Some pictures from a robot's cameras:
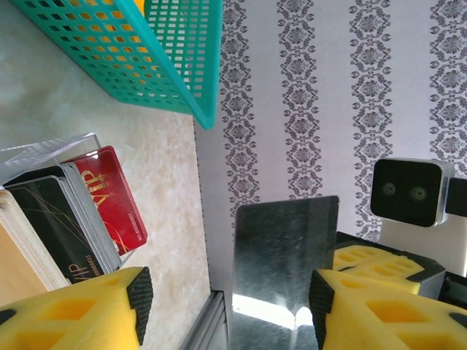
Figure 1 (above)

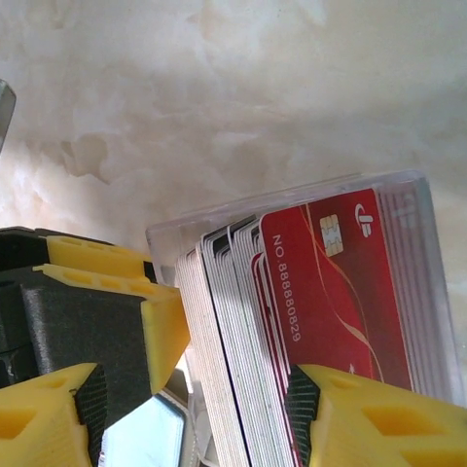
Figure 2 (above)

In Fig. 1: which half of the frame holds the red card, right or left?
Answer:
Left.
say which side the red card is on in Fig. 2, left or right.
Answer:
Right.
